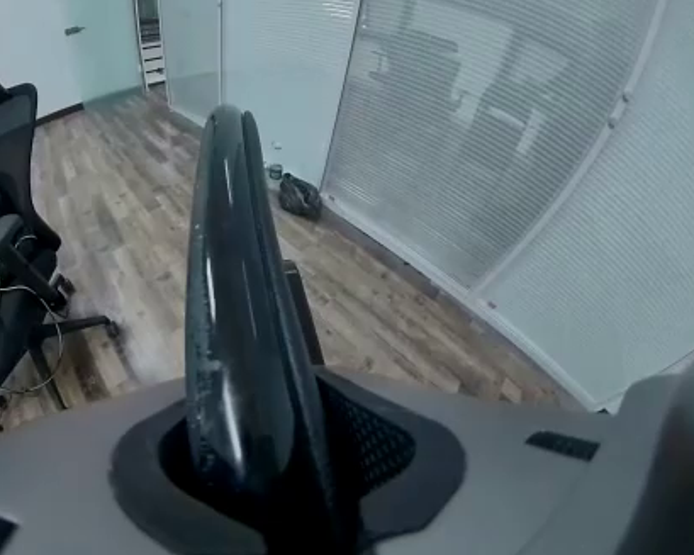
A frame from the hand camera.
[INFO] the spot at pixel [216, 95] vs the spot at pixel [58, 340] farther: The spot at pixel [216, 95]
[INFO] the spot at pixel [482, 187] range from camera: 111.3 cm
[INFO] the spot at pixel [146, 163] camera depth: 146.0 cm
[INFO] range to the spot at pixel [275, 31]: 105.4 cm
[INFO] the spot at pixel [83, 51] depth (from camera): 121.5 cm
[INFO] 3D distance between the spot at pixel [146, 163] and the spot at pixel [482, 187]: 223.0 cm
